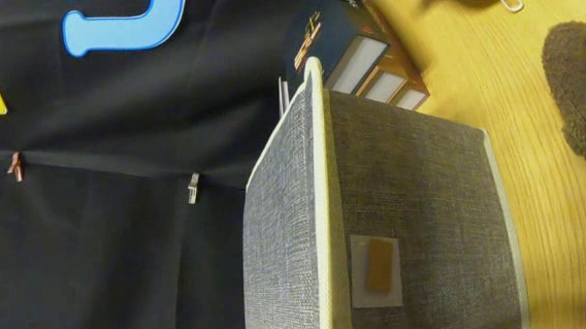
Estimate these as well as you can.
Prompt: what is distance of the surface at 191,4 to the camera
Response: Looks like 66.3 centimeters.

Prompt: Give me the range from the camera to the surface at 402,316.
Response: That's 15.1 centimeters.

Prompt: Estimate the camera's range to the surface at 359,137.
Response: The depth is 20.1 centimeters.

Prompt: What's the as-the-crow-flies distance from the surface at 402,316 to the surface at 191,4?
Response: 78.1 centimeters or so.

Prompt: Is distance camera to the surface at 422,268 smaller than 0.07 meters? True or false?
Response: False

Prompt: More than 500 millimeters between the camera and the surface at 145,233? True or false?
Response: True

